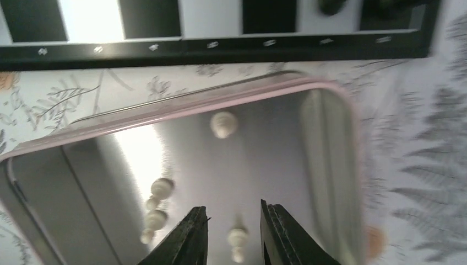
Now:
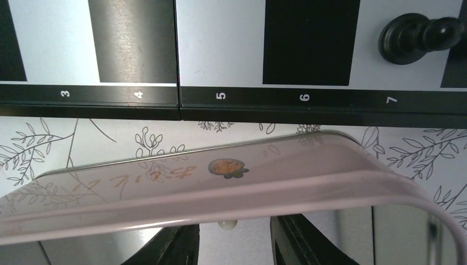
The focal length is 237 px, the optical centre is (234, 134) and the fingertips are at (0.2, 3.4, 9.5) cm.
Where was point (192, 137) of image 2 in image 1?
[192, 81]
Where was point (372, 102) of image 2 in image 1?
[314, 43]
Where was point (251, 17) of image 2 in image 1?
out of view
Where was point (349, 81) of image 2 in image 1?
[298, 28]
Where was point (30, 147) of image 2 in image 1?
[63, 99]
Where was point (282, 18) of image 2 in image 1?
out of view
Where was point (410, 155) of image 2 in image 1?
[346, 85]
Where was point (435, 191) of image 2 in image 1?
[366, 110]
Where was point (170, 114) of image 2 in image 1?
[176, 60]
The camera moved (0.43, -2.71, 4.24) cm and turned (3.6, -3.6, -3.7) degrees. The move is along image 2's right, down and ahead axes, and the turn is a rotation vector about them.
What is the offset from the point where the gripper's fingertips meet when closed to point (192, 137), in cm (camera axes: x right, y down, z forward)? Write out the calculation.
Match in image 1: (192, 81)
Lens distortion: small
With the camera's turn undone = (192, 81) rotated by (-3.6, 3.6, 3.7) degrees = (211, 95)
Shift in y = 95 − 137 = -42 px
Pixels from centre = 95 − 134 = -39 px
Depth = (focal length × move down − pixels from centre × move ahead) / shift = (237 × (-2.71) − (-39) × 4.24) / (-42) = (-642.27 − (-165.36)) / (-42) = -476.91 / (-42) = 11.4 cm
Right of the camera = (x − centre x) × depth / focal length = (192 − 234) × 11.4 / 237 = -2.0 cm
Down from the camera = (y − centre y) × depth / focal length = (137 − 134) × 11.4 / 237 = 0.1 cm
From the fingertips = (right, down, depth) − fingertips = (-2.0, 0.1, 11.4) − (0.2, 3.4, 9.5) = (-2.2, -3.3, 1.9) cm
Would the fingertips close on that exact spot? no
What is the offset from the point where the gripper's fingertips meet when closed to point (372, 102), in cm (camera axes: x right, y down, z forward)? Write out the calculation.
Match in image 1: (314, 43)
Lens distortion: small
With the camera's turn undone = (314, 43) rotated by (-3.6, 3.6, 3.7) degrees = (334, 64)
Shift in x = 334 − 372 = -38 px
Pixels from centre = 334 − 234 = 100 px
Depth = (focal length × move right − pixels from centre × move ahead) / shift = (237 × 0.43 − 100 × 4.24) / (-38) = (101.91 − 424) / (-38) = -322.09 / (-38) = 8.5 cm
Right of the camera = (x − centre x) × depth / focal length = (372 − 234) × 8.5 / 237 = 4.9 cm
Down from the camera = (y − centre y) × depth / focal length = (102 − 134) × 8.5 / 237 = -1.1 cm
From the fingertips = (right, down, depth) − fingertips = (4.9, -1.1, 8.5) − (0.2, 3.4, 9.5) = (4.7, -4.5, -1.0) cm
Would the fingertips close on that exact spot? no
